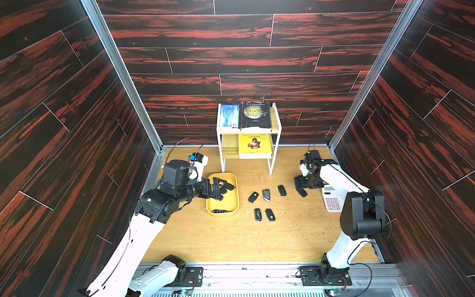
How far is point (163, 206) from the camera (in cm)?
43.8
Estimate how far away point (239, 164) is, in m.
1.145
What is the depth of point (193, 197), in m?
0.562
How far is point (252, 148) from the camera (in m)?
0.958
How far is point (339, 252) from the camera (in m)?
0.599
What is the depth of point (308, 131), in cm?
118.6
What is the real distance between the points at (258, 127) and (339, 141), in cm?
69.7
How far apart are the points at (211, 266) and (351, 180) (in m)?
0.651
